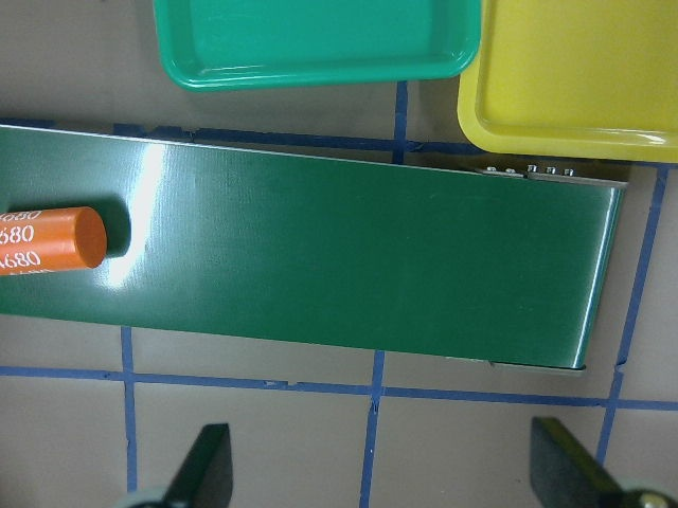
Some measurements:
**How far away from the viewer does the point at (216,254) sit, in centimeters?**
The depth is 38.2 centimeters.

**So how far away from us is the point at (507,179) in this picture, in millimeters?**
It's roughly 367 millimeters from the lens.

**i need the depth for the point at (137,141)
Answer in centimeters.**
I'd estimate 36.0 centimeters.

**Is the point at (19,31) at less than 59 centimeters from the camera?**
Yes

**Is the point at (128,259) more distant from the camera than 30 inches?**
No

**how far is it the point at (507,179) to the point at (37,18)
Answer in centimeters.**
My estimate is 40.5 centimeters.

